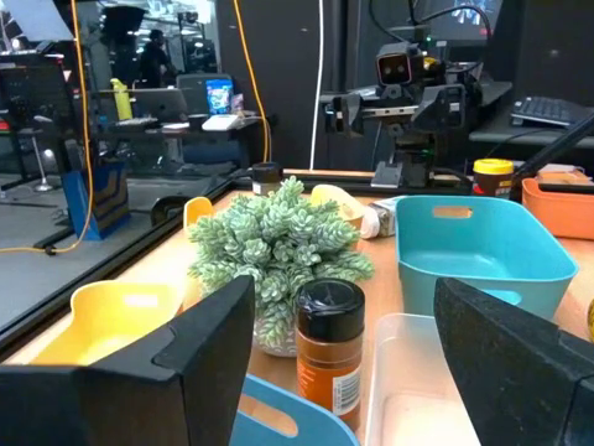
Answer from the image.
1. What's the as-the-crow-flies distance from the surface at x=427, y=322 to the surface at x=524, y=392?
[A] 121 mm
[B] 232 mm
[B]
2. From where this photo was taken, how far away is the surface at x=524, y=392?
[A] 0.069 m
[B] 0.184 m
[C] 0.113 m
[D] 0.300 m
[A]
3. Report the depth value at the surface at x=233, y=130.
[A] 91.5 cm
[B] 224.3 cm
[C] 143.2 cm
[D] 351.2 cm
[B]
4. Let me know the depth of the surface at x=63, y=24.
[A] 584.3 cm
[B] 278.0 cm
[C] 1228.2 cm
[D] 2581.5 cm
[B]
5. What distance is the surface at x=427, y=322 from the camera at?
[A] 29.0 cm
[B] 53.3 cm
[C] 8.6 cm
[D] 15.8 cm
[A]
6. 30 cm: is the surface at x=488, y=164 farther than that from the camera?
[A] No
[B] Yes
[B]
